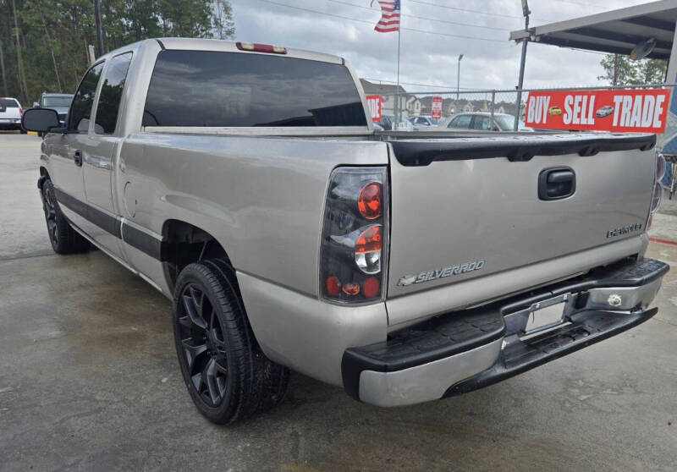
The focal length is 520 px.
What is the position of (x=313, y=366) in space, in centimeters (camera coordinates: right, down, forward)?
(-9, 48, 191)

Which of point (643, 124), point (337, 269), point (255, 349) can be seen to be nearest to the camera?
point (337, 269)

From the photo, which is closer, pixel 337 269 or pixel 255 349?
pixel 337 269

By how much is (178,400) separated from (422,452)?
1299mm

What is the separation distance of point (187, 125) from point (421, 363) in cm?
220

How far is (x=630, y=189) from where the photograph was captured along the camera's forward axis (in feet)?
8.34

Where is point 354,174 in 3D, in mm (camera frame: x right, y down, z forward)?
(52, -203, 1717)

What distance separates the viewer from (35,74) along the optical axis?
160 ft

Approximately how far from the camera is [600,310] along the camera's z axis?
8.16ft

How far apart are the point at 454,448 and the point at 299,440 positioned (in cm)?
71

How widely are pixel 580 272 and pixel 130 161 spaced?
2509 millimetres

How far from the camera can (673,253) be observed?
5664 mm

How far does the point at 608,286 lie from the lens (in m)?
2.45

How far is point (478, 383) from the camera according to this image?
191 cm

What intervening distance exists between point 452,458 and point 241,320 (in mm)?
1117

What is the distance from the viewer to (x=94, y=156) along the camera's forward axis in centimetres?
361

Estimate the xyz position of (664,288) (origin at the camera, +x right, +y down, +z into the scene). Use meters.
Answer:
(2.85, 0.46, 4.53)

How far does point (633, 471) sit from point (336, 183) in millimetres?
1806

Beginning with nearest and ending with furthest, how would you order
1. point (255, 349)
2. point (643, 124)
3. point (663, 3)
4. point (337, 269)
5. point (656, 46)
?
point (337, 269) < point (255, 349) < point (643, 124) < point (663, 3) < point (656, 46)

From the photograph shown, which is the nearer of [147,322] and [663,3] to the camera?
[147,322]

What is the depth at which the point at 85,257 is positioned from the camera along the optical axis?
5.44 m

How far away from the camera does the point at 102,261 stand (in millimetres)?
5289

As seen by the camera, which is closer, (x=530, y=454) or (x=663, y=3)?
(x=530, y=454)
